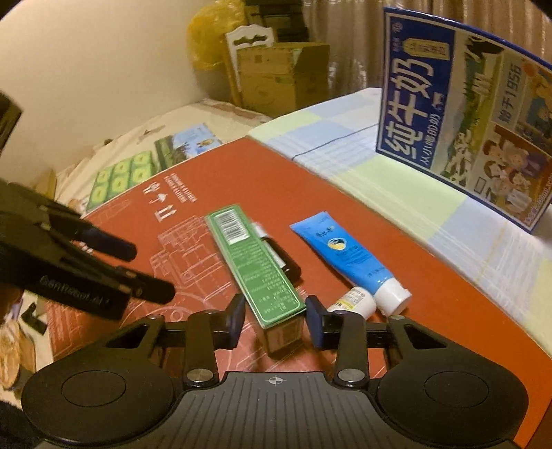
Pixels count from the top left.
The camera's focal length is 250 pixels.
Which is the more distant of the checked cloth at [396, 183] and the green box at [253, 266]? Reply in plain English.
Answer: Of the checked cloth at [396, 183] and the green box at [253, 266], the camera is farther from the checked cloth.
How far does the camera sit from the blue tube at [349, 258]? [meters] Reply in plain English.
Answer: The blue tube at [349, 258] lies at roughly 0.23 m from the camera.
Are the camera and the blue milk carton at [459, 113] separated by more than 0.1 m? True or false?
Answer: true
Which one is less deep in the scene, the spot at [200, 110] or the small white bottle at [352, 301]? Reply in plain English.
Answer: Between the small white bottle at [352, 301] and the spot at [200, 110], the nearer to the camera turns out to be the small white bottle at [352, 301].
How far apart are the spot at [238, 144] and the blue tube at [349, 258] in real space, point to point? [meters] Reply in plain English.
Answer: The Euclidean distance from the spot at [238, 144] to the blue tube at [349, 258] measures 0.29 m.
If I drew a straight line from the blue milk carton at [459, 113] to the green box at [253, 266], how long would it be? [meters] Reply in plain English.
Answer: The actual distance between the blue milk carton at [459, 113] and the green box at [253, 266] is close to 0.30 m.
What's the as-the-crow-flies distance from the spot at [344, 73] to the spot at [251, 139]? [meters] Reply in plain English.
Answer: The vector from the spot at [344, 73] to the spot at [251, 139] has a length of 1.47 m.
